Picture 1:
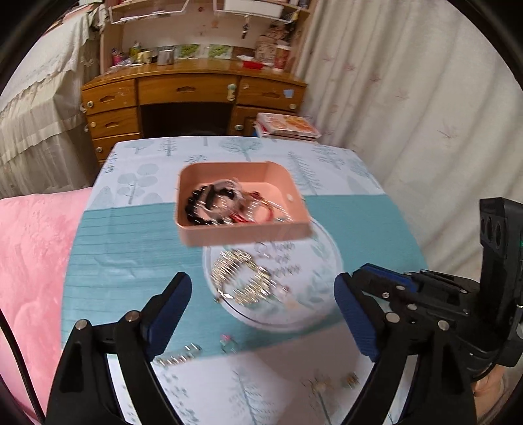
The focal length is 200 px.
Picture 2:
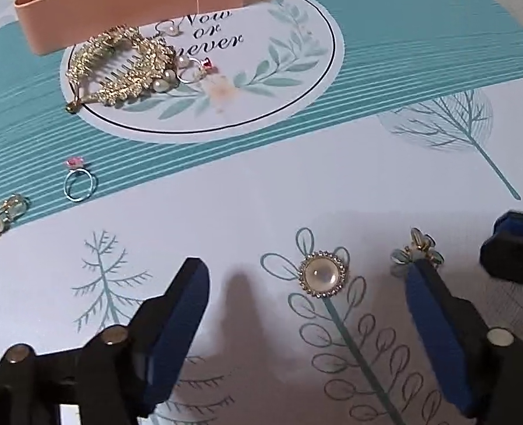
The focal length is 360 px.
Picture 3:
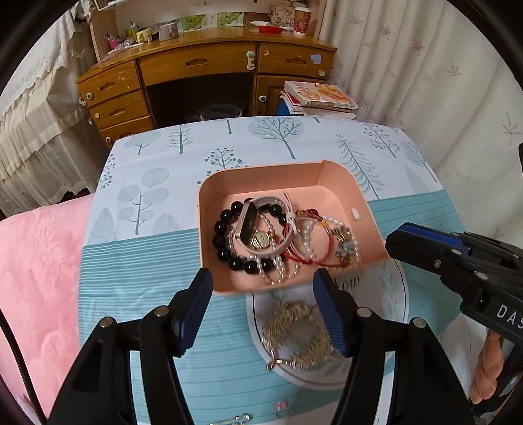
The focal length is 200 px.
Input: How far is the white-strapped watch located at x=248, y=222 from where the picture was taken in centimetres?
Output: Approximately 20.5 centimeters
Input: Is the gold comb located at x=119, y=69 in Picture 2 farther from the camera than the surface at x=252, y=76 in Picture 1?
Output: No
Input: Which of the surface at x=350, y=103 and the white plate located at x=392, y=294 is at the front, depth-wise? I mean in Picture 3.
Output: The white plate located at x=392, y=294
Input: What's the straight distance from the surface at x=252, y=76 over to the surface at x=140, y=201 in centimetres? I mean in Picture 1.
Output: Approximately 82.0 centimeters
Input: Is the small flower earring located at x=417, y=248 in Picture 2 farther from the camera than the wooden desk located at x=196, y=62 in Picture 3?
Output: No
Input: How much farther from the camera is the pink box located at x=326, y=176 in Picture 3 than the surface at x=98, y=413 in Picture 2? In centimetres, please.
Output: 18.8 centimeters
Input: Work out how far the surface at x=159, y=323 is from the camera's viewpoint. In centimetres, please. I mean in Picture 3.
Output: Approximately 6.6 centimeters
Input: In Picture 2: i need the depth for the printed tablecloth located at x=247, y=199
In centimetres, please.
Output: Approximately 16.6 centimeters
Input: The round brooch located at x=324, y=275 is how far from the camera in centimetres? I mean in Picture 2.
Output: Approximately 14.9 centimeters
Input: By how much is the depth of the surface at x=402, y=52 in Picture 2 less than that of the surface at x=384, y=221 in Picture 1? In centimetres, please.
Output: 15.2 centimeters
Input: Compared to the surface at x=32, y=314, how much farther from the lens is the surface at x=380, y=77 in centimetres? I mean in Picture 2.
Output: Approximately 7.8 centimeters
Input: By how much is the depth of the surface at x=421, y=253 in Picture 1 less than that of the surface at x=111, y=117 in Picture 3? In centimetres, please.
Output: 33.1 centimeters
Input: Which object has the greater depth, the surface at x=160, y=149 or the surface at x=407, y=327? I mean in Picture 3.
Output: The surface at x=160, y=149
